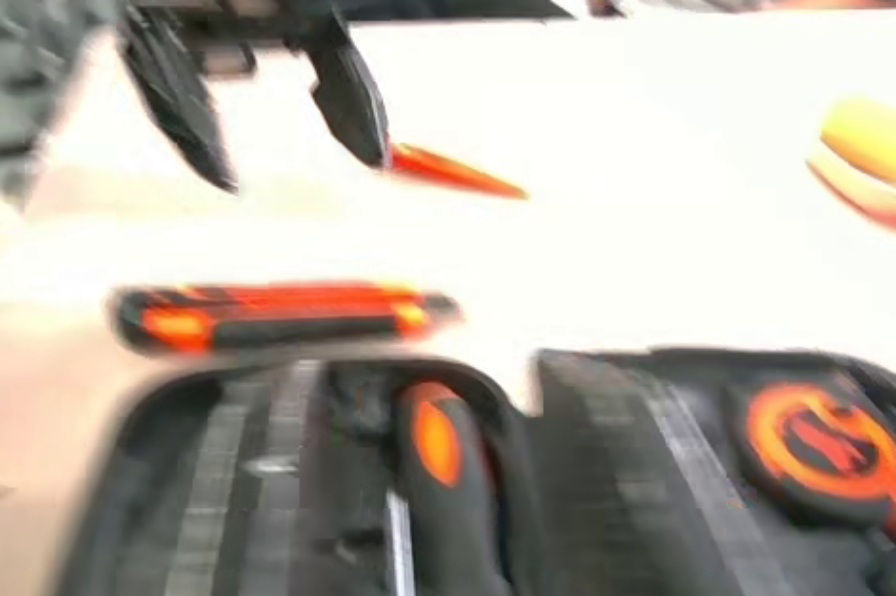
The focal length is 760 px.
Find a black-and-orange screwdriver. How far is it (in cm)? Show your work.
Position in the image: (443, 467)
Edge pixels: (423, 576), (498, 561)
Span in pixels = sqrt((498 - 423)**2 + (576 - 561)**2) = 76 px
True span ~ 2.2 cm
Distance from the camera = focal length * true span / span in pixels = 760 * 2.2 / 76 = 22.0 cm
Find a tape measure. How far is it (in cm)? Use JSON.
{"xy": [820, 448], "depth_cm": 24.2}
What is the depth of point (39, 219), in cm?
41.3
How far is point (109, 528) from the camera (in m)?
0.23
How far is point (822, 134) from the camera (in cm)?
42.2
